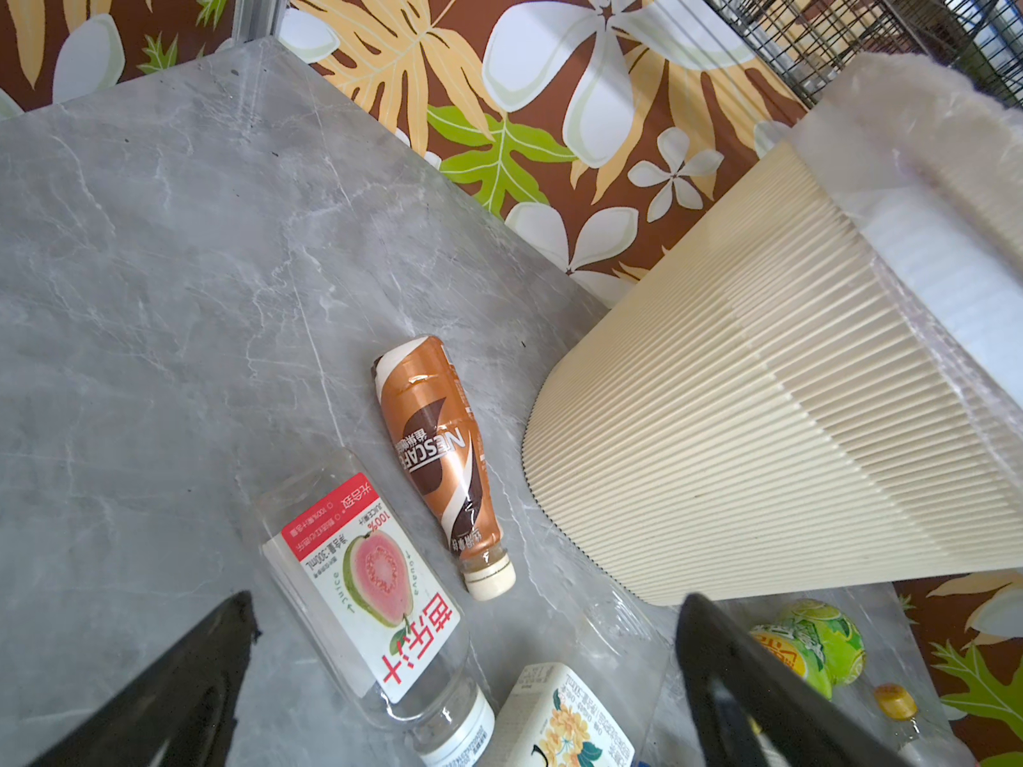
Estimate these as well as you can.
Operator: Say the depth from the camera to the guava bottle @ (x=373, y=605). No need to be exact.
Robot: Approximately 21 cm.
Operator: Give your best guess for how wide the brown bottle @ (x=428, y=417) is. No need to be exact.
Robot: 5 cm wide.
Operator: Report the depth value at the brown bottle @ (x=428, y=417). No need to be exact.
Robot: It's 27 cm away.
